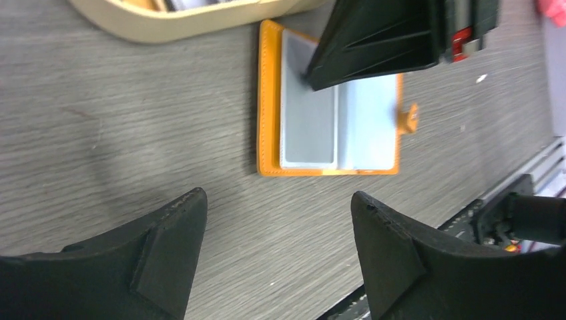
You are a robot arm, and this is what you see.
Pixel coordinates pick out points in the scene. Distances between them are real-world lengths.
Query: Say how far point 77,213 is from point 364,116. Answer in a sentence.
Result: A straight line from point 77,213 to point 364,116 would be 20.7 centimetres long.
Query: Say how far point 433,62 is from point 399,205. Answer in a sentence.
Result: A straight line from point 433,62 to point 399,205 would be 16.1 centimetres long.
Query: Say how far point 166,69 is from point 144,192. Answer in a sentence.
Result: A straight line from point 166,69 to point 144,192 would be 7.2 centimetres long.
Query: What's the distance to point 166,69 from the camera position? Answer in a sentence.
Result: Seen from the camera, point 166,69 lies at a depth of 16.7 centimetres.
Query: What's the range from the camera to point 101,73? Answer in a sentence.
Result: Along the camera's viewing axis, point 101,73 is 14.9 centimetres out.
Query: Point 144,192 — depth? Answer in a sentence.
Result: The camera sees point 144,192 at a depth of 16.0 centimetres.
